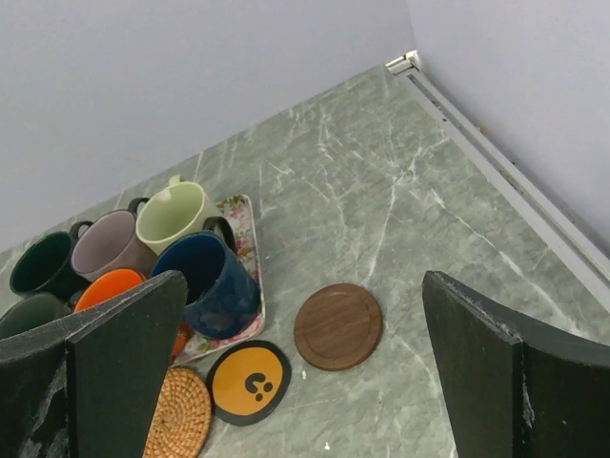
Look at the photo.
<question>Note to self: check how much farther the point at column 84, row 178 is from the camera than the rectangular floral-patterned mat at column 249, row 229. No need to be exact.</question>
<answer>Approx. 6 inches.</answer>
<question>depth of the point at column 176, row 365
No need to be exact.</question>
<answer>Approx. 18 inches.</answer>
<question>Quick check: how far is the point at column 277, row 361 from the rectangular floral-patterned mat at column 249, row 229? No need to be exact.</question>
<answer>Approx. 7 inches.</answer>
<question>How far off is the point at column 356, row 270 from whoever took this picture? No need to be exact.</question>
<answer>Approx. 17 inches.</answer>
